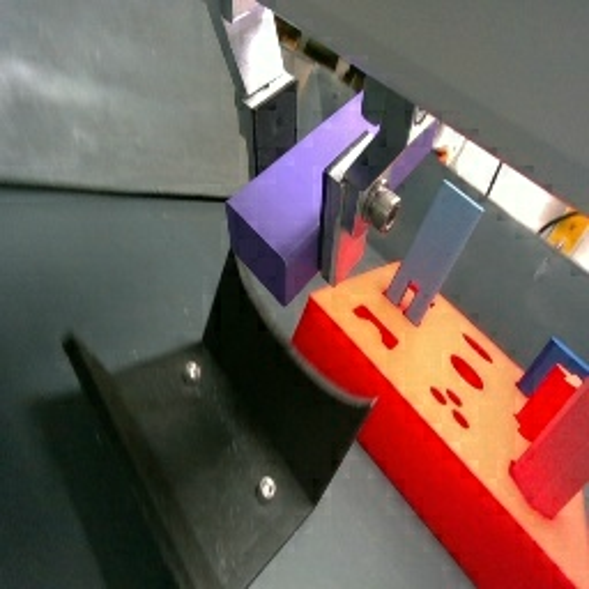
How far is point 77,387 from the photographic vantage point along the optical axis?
20.5cm

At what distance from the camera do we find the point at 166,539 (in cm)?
13.9

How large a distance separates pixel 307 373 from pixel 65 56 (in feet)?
1.034

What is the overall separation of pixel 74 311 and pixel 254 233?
0.180m

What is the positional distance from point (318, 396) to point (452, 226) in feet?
0.644

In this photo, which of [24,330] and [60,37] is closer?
[24,330]

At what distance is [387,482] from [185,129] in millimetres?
354

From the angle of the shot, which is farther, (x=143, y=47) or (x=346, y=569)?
(x=143, y=47)

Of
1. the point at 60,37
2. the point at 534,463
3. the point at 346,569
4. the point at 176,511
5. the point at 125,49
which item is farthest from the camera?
the point at 125,49

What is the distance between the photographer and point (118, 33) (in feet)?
1.212

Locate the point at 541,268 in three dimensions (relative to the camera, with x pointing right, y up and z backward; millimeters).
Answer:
(359, 28, -503)

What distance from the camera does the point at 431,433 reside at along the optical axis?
251 mm

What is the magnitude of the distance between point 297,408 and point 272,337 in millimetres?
36

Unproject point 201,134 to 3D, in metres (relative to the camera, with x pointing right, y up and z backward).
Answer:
(-0.107, 0.148, -0.441)

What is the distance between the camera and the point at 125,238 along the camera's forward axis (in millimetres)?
319

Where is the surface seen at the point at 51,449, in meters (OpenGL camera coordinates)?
(-0.118, -0.058, -0.178)

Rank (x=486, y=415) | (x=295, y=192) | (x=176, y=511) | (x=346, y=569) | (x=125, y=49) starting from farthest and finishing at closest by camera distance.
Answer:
(x=125, y=49) > (x=486, y=415) > (x=346, y=569) > (x=176, y=511) > (x=295, y=192)

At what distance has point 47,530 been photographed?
6.13 inches

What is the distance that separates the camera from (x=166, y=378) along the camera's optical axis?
0.753ft

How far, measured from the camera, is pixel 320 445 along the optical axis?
211 millimetres

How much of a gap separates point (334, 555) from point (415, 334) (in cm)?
17.9

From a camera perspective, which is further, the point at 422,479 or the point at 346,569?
the point at 422,479

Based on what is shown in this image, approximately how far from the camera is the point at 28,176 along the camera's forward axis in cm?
29.3
